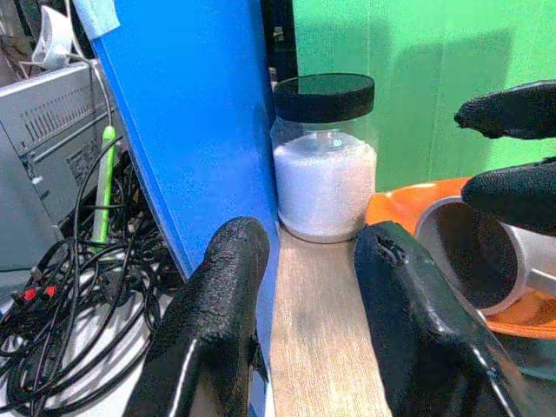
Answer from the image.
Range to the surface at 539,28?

380 mm, roughly.

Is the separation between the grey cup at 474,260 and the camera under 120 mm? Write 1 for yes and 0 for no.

0

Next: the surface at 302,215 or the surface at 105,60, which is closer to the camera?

Should be the surface at 105,60.

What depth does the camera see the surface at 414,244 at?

Close to 80 mm.

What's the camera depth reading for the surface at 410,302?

About 65 mm from the camera.

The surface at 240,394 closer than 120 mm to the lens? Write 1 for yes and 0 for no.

1

